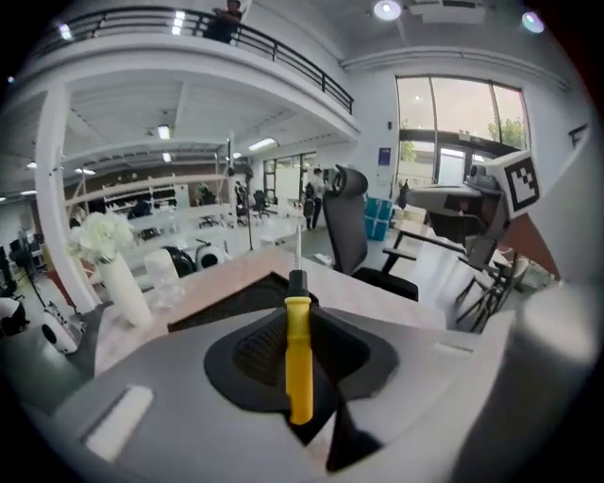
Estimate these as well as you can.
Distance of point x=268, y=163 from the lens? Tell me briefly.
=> 5.68 meters, roughly.
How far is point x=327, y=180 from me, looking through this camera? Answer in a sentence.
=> Its depth is about 3.89 meters.
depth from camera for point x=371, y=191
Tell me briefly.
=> Approximately 3.55 meters.
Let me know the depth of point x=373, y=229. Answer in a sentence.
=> It's roughly 3.26 meters from the lens.
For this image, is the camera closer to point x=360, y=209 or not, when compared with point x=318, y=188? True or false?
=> True.
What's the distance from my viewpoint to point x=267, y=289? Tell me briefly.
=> About 0.30 meters.
